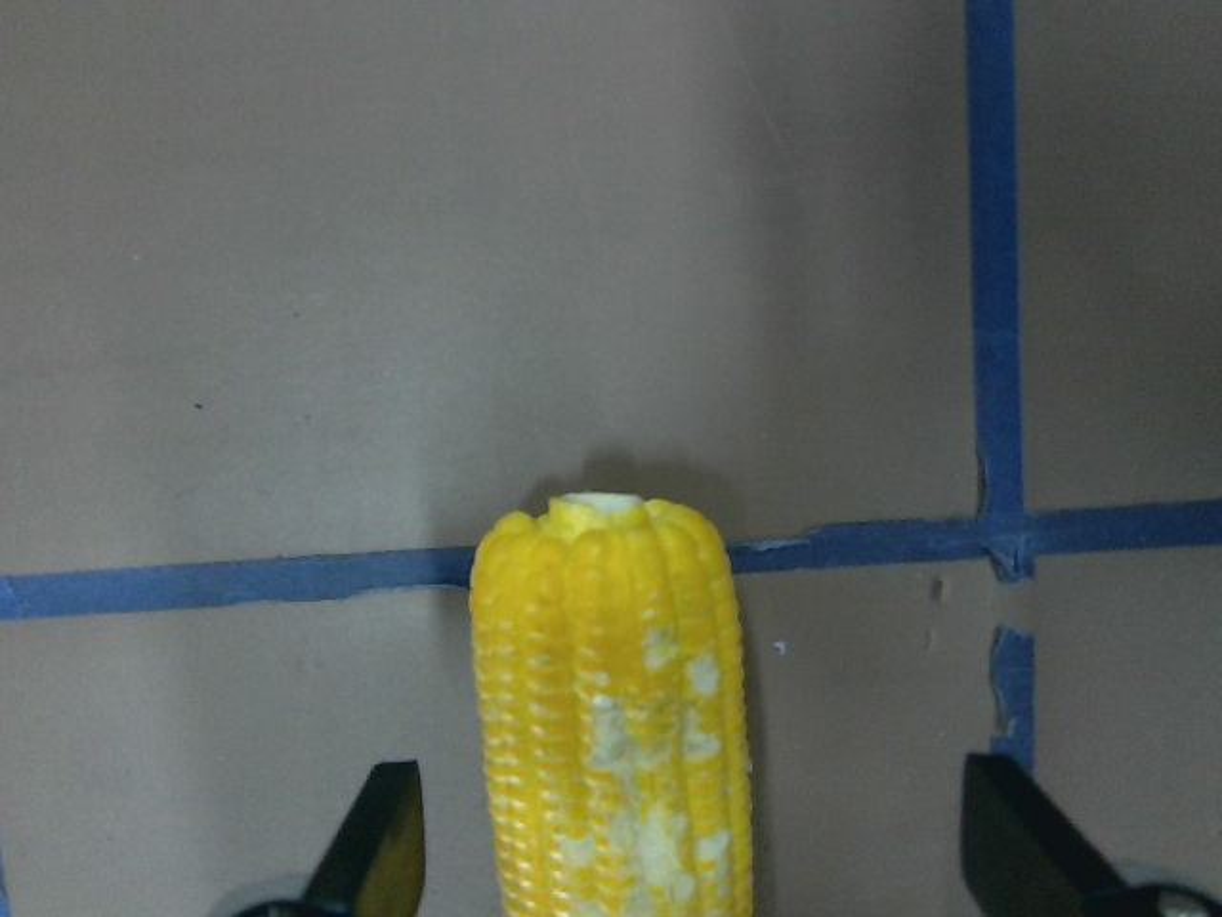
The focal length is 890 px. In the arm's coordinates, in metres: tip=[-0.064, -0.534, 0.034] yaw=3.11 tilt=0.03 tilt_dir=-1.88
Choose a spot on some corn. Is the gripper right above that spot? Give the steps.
Corn: pixel (604, 610)
Spot straight below the gripper: (684, 779)
Offset right in the picture ≈ -0.014 m
Offset up in the picture ≈ 0.033 m
Picture right, in the arm's axes = (cos(yaw), sin(yaw)) = (cos(3.11), sin(3.11)) = (-1.000, 0.032)
Picture up, in the arm's axes = (-sin(yaw), cos(yaw)) = (-0.032, -1.000)
Move = offset right * picture right + offset up * picture up = -0.014 * (-1.000, 0.032) + 0.033 * (-0.032, -1.000) = (0.013, -0.033) m
Target = tip + move = (-0.064, -0.534) + (0.013, -0.033) = (-0.051, -0.567) m
Length of the move = sqrt(0.013^2 + (-0.033)^2) = 0.035 m
Lined up (within 0.02 m)? 0.035 >= 0.02, so no
